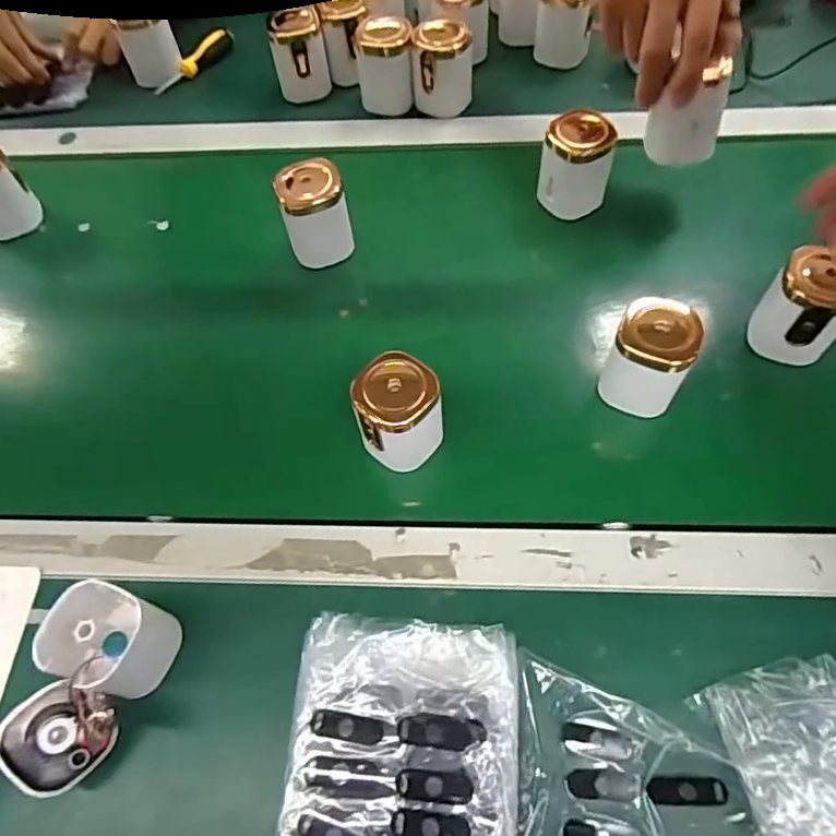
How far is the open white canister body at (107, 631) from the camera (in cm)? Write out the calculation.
Opposite edges: (45, 614), (171, 668)
Real span across the view ≈ 8.2 cm
Apparent span = √((171 - 45)² + (668 - 614)²) = 137 px
Focal length ≈ 620 px
Distance from the camera = focal length × real span / apparent span = 620 × 8.2 / 137 = 37.1 cm
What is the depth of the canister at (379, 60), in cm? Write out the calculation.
Opposite edges: (382, 16), (384, 117)
Real span across the view ≈ 10.4 cm
Apparent span = √((384 - 382)² + (117 - 16)²) = 101 px
Distance from the camera = focal length × real span / apparent span = 620 × 10.4 / 101 = 63.8 cm
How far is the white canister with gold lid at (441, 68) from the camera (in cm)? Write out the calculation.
Opposite edges: (442, 18), (441, 118)
Real span across the view ≈ 10.3 cm
Apparent span = √((442 - 441)² + (118 - 18)²) = 100 px
Distance from the camera = focal length × real span / apparent span = 620 × 10.3 / 100 = 63.9 cm
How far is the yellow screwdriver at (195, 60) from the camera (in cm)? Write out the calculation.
Opposite edges: (159, 95), (227, 28)
Real span across the view ≈ 10.9 cm
Apparent span = √((227 - 159)² + (95 - 28)²) = 95 px
Distance from the camera = focal length × real span / apparent span = 620 × 10.9 / 95 = 71.1 cm
